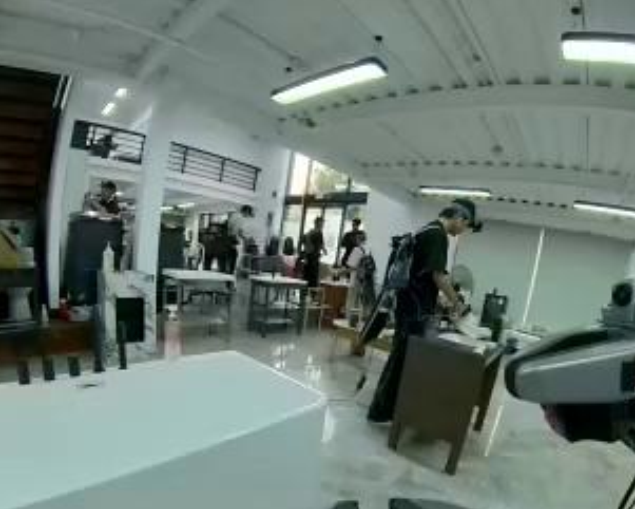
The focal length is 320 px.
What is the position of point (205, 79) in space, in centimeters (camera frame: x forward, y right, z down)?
(345.1, -121.9, -194.3)

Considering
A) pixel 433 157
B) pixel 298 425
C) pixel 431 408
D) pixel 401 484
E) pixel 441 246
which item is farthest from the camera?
pixel 433 157

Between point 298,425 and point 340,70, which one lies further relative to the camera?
point 340,70

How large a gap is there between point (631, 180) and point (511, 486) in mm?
3922

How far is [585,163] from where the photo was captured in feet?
10.41

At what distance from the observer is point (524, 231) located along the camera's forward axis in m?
5.00

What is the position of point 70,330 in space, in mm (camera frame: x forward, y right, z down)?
(2700, -2408, 582)

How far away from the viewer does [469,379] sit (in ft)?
4.82

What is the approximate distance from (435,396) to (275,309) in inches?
131.77

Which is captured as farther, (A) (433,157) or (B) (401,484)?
(A) (433,157)

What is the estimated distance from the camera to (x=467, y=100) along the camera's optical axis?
2678 millimetres

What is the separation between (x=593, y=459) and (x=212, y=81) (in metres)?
5.14

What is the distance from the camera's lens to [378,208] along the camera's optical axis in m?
5.86

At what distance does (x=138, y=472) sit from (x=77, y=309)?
301.5 centimetres

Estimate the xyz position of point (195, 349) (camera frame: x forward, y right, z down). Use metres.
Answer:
(3.305, -1.357, 0.975)

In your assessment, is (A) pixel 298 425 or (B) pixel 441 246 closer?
(A) pixel 298 425

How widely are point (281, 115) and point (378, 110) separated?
1.47 meters

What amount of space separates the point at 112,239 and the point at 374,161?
402.3 centimetres

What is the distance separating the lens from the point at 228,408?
99.5cm

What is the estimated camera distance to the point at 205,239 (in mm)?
4552

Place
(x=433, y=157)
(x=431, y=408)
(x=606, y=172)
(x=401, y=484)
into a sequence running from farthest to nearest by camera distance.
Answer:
(x=433, y=157), (x=606, y=172), (x=431, y=408), (x=401, y=484)

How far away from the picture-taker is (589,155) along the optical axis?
297.2cm

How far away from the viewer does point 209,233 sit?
4.60 meters
